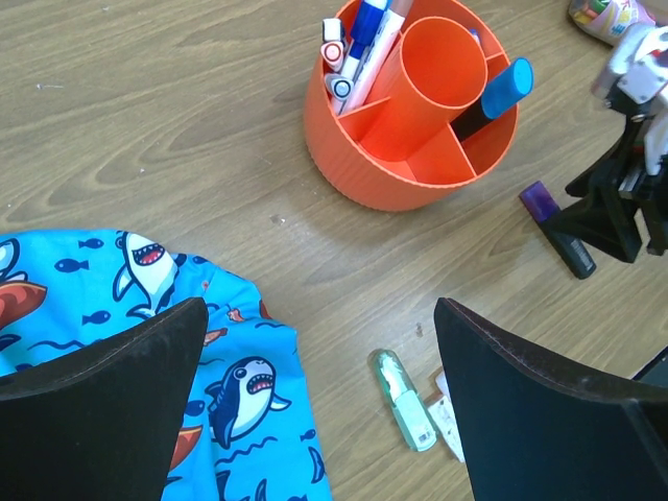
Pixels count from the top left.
- Tell the distance of the fingers tips to the blue marker @ [511, 86]. (in inches) Reply in plain English.
- 7.8 inches in a straight line.
